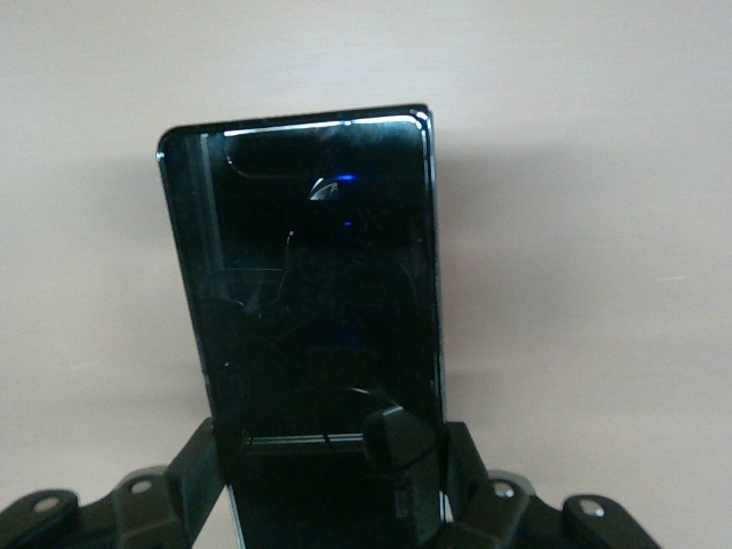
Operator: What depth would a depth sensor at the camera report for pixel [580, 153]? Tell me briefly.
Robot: 15.8 centimeters from the camera.
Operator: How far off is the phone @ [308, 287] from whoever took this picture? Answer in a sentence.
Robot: It's about 12.1 centimeters away.
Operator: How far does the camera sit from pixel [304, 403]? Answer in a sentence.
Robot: That's 13.2 centimeters.
